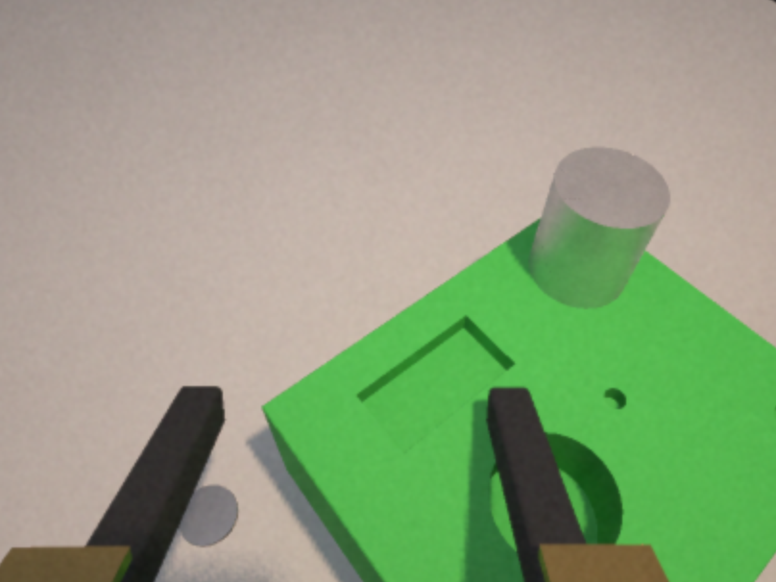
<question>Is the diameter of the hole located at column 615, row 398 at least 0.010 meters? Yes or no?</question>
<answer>no</answer>
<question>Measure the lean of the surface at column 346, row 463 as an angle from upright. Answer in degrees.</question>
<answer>approximately 90 degrees</answer>
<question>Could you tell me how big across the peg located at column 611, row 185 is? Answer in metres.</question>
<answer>approximately 0.036 meters</answer>
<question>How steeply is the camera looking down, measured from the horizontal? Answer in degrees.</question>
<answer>approximately 55 degrees</answer>
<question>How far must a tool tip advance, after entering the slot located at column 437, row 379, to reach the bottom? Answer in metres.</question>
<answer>approximately 0.009 meters</answer>
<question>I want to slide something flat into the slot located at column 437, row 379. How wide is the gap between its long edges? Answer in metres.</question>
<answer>approximately 0.024 meters</answer>
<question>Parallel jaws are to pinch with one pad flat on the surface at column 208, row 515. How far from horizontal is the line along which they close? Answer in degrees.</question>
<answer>approximately 90 degrees</answer>
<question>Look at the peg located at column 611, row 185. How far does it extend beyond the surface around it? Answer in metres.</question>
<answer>approximately 0.044 meters</answer>
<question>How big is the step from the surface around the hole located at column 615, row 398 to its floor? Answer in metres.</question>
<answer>approximately 0.007 meters</answer>
